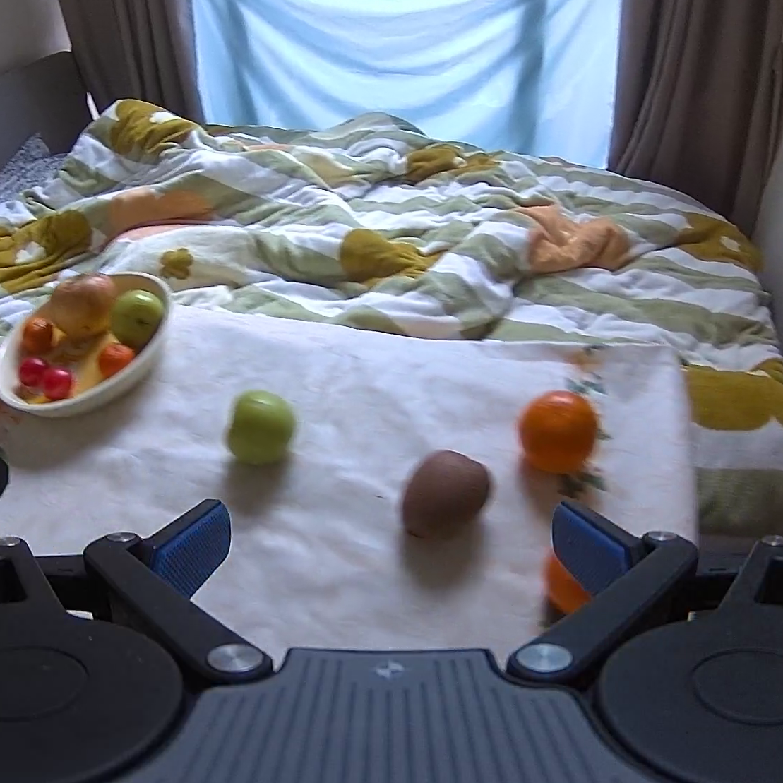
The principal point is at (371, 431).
Question: Output the position of the brown kiwi relative to the camera: x, y, z in m, axes x forward, y left, z up.
Answer: [0.304, -0.035, -0.066]

Question: Relative to the camera, where is the green apple? Axes are x forward, y left, z up; units are m.
Answer: [0.342, 0.082, -0.031]

